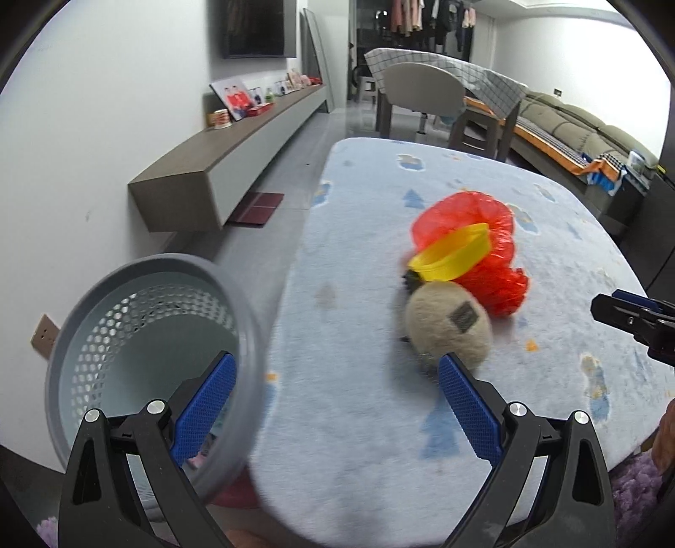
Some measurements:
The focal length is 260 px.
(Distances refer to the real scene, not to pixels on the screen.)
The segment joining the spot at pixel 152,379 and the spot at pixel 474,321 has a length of 41.5 centimeters.
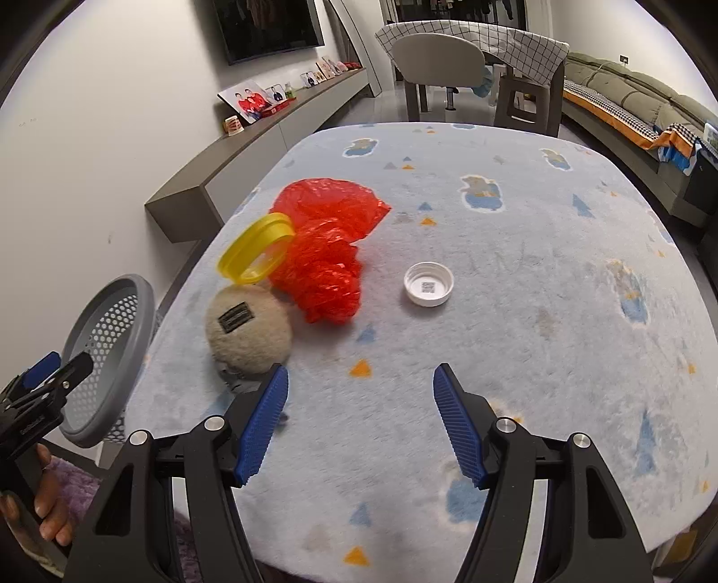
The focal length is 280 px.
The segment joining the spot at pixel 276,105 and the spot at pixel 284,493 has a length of 147.5 centimeters.
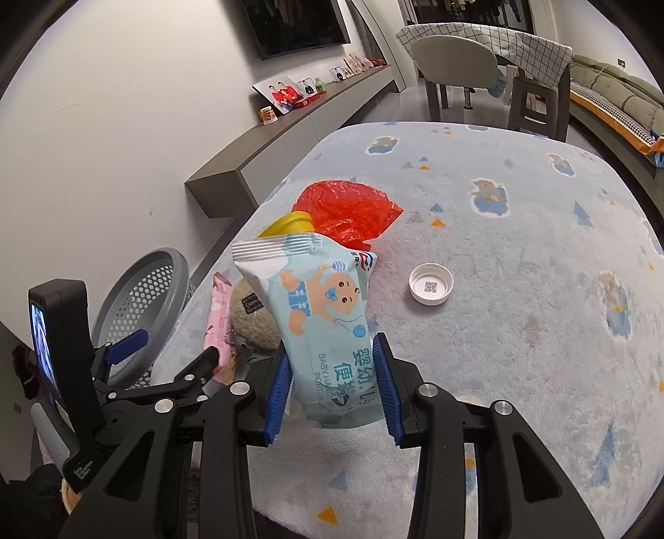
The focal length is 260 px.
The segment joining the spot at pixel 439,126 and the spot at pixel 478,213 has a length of 31.6 centimeters.
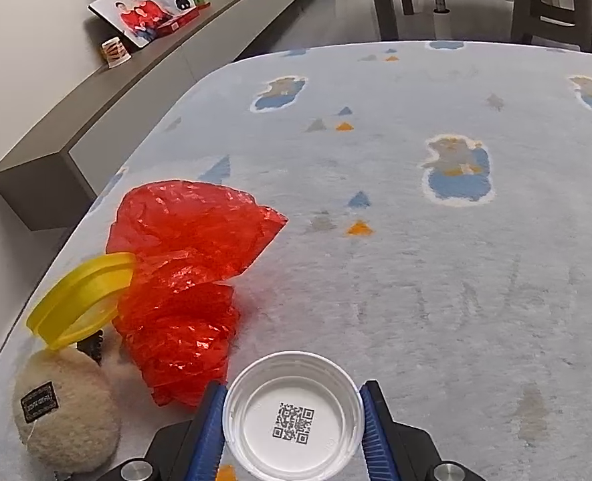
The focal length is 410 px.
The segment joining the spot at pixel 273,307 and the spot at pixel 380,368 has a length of 7.6 centimeters.
